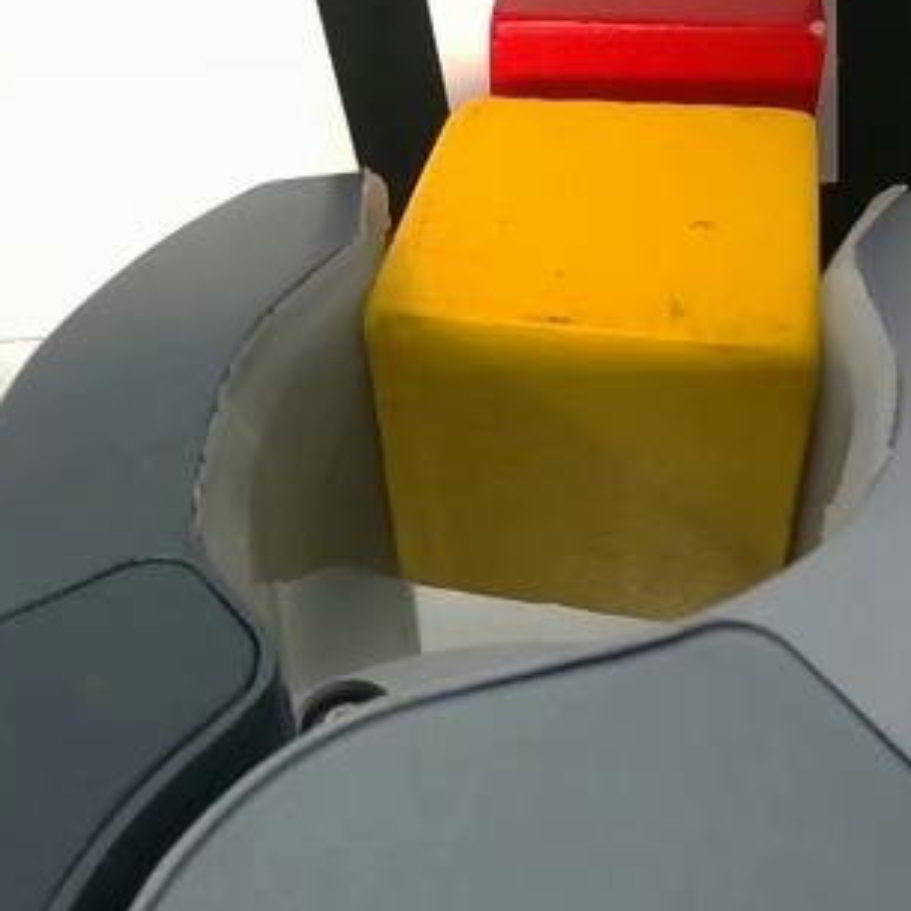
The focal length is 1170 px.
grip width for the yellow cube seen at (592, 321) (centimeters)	3.9
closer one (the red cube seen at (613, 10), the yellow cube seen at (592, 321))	yellow cube
